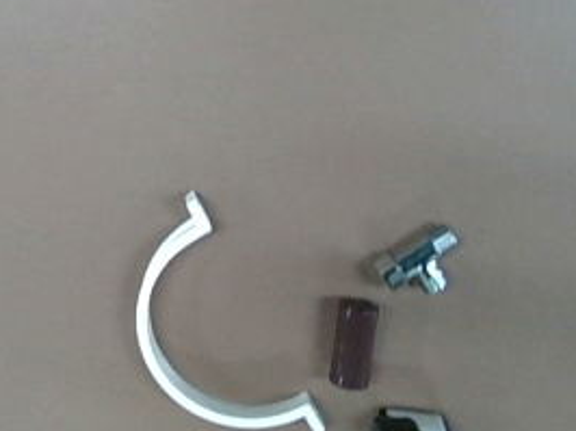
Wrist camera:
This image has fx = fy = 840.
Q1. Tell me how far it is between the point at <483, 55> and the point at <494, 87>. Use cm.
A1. Looks like 2.4 cm.

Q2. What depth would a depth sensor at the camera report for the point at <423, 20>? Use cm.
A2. Its depth is about 59.6 cm.

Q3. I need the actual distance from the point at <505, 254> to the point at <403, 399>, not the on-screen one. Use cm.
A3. 13.2 cm

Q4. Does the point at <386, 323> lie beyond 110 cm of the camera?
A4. no

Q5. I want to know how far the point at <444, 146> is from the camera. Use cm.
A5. The depth is 61.7 cm.

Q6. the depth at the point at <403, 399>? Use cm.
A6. That's 65.8 cm.

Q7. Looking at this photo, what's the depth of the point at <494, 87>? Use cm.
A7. It's roughly 61.0 cm from the lens.

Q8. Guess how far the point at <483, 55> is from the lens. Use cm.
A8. Roughly 60.5 cm from the viewpoint.

